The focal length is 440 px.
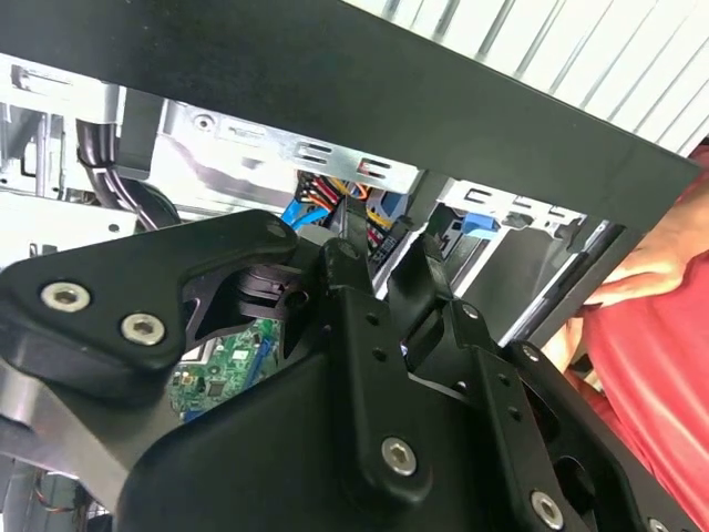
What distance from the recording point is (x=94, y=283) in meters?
0.073

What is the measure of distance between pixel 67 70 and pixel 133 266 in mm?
56

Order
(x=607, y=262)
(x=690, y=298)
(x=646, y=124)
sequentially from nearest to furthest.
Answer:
1. (x=607, y=262)
2. (x=646, y=124)
3. (x=690, y=298)

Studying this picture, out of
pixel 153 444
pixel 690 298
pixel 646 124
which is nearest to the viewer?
pixel 153 444

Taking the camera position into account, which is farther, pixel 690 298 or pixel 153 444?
pixel 690 298

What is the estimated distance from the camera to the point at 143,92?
11.1cm

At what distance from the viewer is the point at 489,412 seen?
0.083 meters

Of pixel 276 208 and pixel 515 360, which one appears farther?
pixel 276 208

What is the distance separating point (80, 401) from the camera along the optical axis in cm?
6.6

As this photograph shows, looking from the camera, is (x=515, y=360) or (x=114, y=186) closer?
(x=515, y=360)

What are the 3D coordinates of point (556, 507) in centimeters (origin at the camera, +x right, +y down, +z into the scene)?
(3.2, 3.8, 6.8)

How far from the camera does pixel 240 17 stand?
0.104 meters

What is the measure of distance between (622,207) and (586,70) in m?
0.216

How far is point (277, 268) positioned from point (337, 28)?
64 millimetres

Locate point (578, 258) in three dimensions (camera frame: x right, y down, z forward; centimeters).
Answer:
(11.3, -0.2, 21.7)

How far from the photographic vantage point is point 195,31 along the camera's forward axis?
0.103m

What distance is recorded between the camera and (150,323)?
71mm

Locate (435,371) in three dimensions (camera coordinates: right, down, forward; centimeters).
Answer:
(2.1, 2.8, 11.2)

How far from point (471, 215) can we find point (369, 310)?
0.112 m

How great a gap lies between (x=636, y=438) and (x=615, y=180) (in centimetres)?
64.8

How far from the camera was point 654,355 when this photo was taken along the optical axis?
63.3 centimetres

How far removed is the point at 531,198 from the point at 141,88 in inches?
5.55

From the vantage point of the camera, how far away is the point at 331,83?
12.0 centimetres
